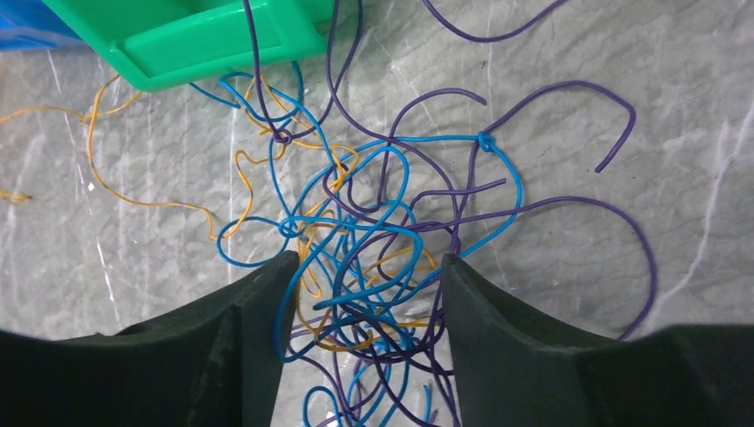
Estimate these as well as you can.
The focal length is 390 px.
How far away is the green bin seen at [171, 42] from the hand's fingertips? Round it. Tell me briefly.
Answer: 0.14 metres from the fingertips.
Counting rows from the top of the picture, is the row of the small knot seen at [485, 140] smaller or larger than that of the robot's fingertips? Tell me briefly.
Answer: The row number is smaller for the small knot seen at [485, 140].
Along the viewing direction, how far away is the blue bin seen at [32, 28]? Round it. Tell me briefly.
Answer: Close to 0.21 metres.
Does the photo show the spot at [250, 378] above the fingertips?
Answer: No.
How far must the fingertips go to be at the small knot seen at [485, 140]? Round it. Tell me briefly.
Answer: 0.07 metres from the fingertips.
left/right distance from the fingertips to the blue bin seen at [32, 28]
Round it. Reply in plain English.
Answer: 0.18 metres to the left to line up with the blue bin seen at [32, 28].
